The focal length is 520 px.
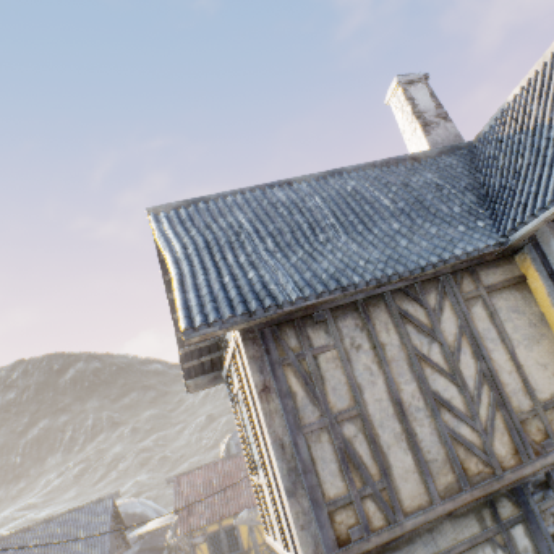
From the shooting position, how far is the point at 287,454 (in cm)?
685

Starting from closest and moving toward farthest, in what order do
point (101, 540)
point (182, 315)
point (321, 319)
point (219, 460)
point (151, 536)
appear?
1. point (182, 315)
2. point (321, 319)
3. point (101, 540)
4. point (219, 460)
5. point (151, 536)

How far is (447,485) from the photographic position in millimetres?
6934

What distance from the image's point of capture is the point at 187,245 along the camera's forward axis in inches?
342

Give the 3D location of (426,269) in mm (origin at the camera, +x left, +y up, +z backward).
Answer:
(-2160, 126, -7343)

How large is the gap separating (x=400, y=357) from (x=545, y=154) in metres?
3.71

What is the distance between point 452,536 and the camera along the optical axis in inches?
288

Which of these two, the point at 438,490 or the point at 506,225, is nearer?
the point at 438,490

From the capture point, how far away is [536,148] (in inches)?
304

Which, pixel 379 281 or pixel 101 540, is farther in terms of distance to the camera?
pixel 101 540

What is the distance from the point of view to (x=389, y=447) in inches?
275

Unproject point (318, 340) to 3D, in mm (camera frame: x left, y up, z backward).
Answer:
(-592, -846, -7326)

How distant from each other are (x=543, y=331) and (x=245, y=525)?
2675 cm

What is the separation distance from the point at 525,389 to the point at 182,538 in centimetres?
2698

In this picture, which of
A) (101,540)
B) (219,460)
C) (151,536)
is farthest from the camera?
(151,536)

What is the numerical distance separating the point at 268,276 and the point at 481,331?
3.29 metres

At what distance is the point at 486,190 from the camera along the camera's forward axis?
30.8 feet

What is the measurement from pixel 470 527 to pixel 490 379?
1952mm

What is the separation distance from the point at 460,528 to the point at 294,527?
2.41 meters

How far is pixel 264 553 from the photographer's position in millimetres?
30351

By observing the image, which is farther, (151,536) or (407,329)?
(151,536)

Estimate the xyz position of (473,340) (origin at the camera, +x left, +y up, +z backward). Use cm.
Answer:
(-289, -91, -758)

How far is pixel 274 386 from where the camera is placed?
23.2 ft
